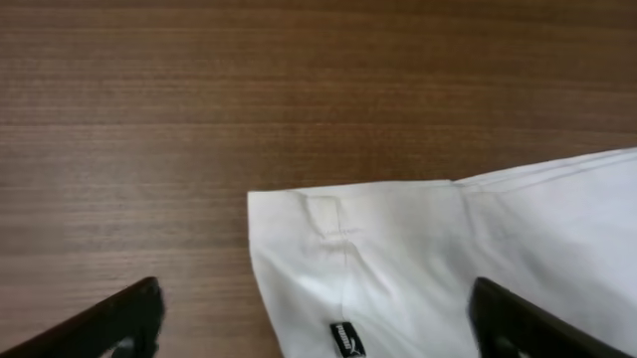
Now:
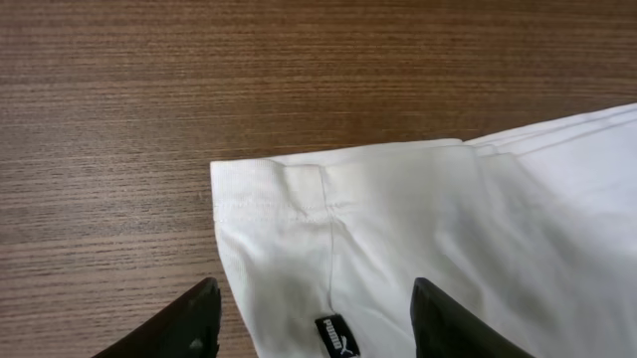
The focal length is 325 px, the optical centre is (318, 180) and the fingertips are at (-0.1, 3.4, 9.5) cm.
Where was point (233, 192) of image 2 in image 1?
[265, 217]
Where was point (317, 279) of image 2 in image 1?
[331, 291]
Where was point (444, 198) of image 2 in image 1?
[436, 227]
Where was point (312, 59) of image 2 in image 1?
[331, 109]
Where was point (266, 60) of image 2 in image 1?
[294, 109]
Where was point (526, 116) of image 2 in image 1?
[509, 161]
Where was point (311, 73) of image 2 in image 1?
[330, 121]
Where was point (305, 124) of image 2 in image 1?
[324, 163]
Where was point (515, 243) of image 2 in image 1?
[496, 265]
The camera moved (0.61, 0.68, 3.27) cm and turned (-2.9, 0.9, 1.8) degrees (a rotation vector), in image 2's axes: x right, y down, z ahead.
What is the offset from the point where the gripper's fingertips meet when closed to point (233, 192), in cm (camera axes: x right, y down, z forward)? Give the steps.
Match in image 1: (265, 217)
Lens distortion: small
Corrected for the turn = (265, 217) rotated by (2.9, -0.9, -1.8) degrees = (261, 202)
Shift in x = 261 − 233 = 28 px
Pixels from centre = 261 − 318 = -57 px
Depth = (focal length × move right − pixels from centre × move ahead) ÷ shift = (325 × 0.61 − (-57) × 3.27) ÷ 28 = (198.25 − (-186.39)) ÷ 28 = 384.64 ÷ 28 = 13.7 cm
Right of the camera = (x − centre x) × depth ÷ focal length = (233 − 318) × 13.7 ÷ 325 = -3.6 cm
Down from the camera = (y − centre y) × depth ÷ focal length = (192 − 180) × 13.7 ÷ 325 = 0.5 cm
Offset = (right, down, depth) − fingertips = (-3.6, 0.5, 13.7) − (-0.1, 3.4, 9.5) = (-3.5, -2.9, 4.2) cm
Is that point where the fingertips would close? no
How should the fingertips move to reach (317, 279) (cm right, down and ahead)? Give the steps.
Match in image 1: (331, 291)
Lens distortion: small
Corrected for the turn = (331, 291) rotated by (2.9, -0.9, -1.8) degrees = (329, 272)
Shift in x = 329 − 317 = 12 px
Pixels from centre = 329 − 318 = 11 px
Depth = (focal length × move right − pixels from centre × move ahead) ÷ shift = (325 × 0.61 − 11 × 3.27) ÷ 12 = (198.25 − 35.97) ÷ 12 = 162.28 ÷ 12 = 13.5 cm
Right of the camera = (x − centre x) × depth ÷ focal length = (317 − 318) × 13.5 ÷ 325 = 0.0 cm
Down from the camera = (y − centre y) × depth ÷ focal length = (279 − 180) × 13.5 ÷ 325 = 4.1 cm
Offset = (right, down, depth) − fingertips = (0.0, 4.1, 13.5) − (-0.1, 3.4, 9.5) = (0.1, 0.7, 4.0) cm
Is that point where the fingertips would close? no
